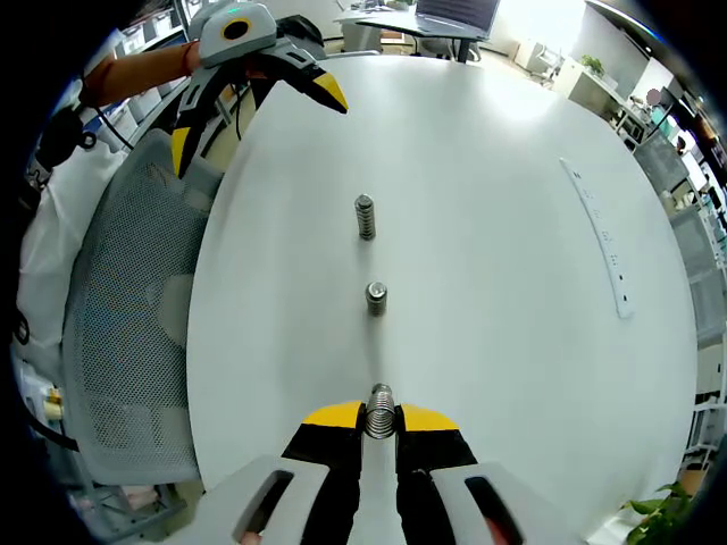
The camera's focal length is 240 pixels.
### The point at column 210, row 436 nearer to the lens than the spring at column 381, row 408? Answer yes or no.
no

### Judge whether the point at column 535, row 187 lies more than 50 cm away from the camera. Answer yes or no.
no

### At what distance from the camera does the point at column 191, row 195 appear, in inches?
It's roughly 10.0 in from the lens.

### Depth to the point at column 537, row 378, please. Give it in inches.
It's 7.8 in away.

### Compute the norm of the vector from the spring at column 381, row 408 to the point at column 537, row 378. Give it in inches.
7.7 in

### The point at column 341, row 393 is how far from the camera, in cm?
It's 20.0 cm away.

